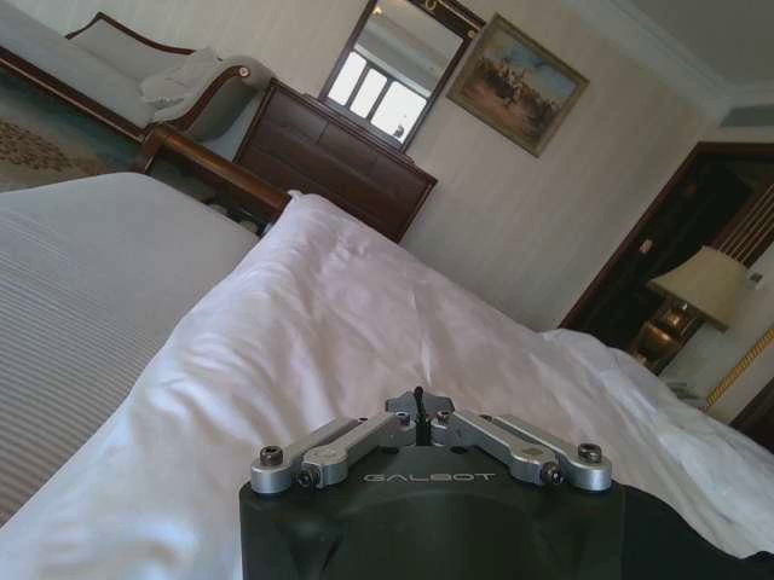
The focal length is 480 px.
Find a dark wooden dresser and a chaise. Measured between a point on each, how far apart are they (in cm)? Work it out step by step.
Dark wooden dresser: pixel (302, 148), depth ≈ 290.7 cm
Chaise: pixel (94, 67), depth ≈ 262.1 cm
Difference in the image plane ≈ 116.6 cm
Depth difference = 290.7 − 262.1 = 28.6 cm
Straight-line distance = √(difference in the image plane² + depth difference²) = √(116.6² + 28.6²) = 120.1 cm
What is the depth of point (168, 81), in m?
2.763
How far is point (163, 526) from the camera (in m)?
0.286
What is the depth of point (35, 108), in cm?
271.6
